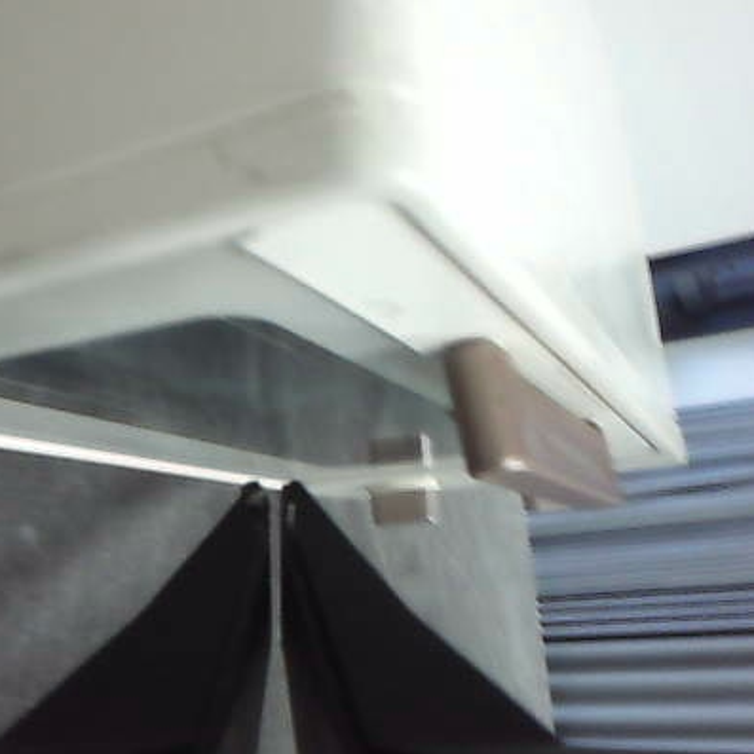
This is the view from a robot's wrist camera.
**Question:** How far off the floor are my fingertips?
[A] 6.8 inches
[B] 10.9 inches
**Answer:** A

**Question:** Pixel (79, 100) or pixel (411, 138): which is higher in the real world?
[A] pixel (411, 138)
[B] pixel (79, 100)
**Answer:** A

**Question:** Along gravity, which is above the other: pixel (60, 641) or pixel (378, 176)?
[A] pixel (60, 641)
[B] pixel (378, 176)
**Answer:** B

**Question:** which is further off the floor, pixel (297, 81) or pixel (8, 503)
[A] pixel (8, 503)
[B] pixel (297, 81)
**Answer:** B

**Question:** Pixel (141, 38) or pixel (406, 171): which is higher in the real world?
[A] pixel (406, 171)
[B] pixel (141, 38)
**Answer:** A

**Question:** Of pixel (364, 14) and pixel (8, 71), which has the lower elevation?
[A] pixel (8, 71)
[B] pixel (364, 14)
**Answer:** A

